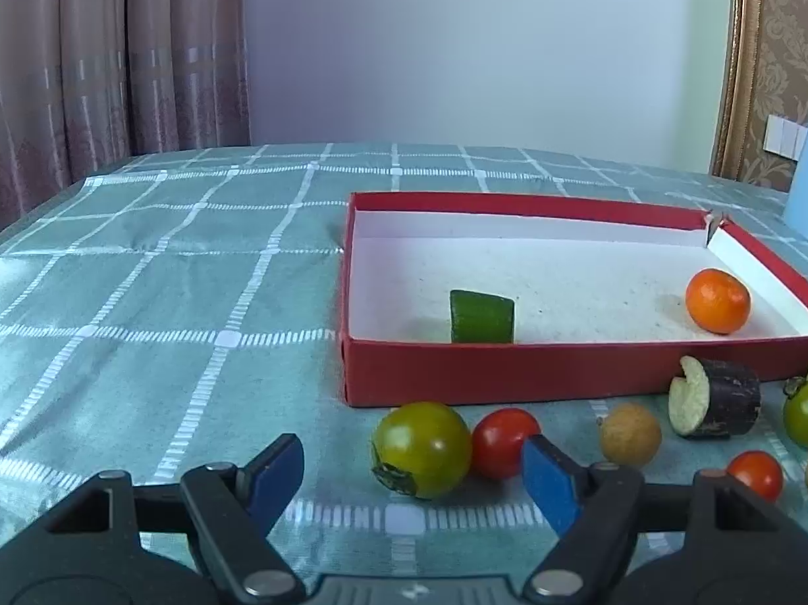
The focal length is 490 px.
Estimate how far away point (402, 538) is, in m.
0.151
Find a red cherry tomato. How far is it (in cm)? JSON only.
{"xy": [499, 436], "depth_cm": 16.8}
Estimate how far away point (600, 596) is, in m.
0.059
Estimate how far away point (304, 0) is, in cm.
104.4
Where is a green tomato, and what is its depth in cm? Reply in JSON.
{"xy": [422, 442], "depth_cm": 15.3}
